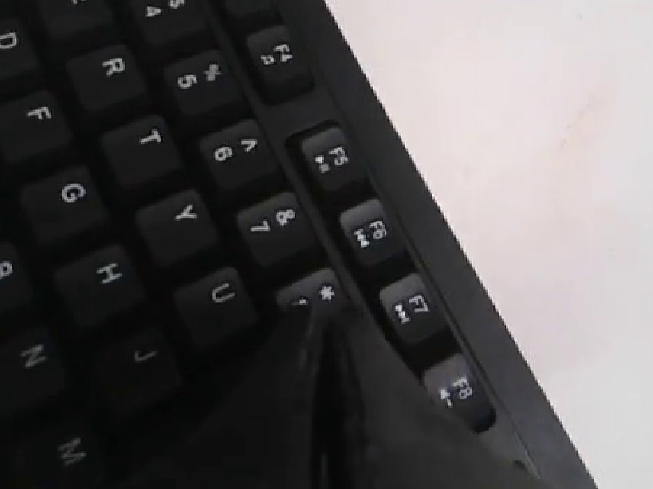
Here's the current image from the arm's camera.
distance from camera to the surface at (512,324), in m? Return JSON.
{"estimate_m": 0.187}
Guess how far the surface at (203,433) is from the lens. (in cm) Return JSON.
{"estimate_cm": 7.7}
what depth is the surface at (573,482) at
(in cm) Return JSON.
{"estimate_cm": 15.5}
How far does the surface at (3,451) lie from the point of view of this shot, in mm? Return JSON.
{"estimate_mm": 133}
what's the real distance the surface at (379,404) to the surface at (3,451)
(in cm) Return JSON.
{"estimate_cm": 8.3}
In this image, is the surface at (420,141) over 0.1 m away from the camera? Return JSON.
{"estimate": true}
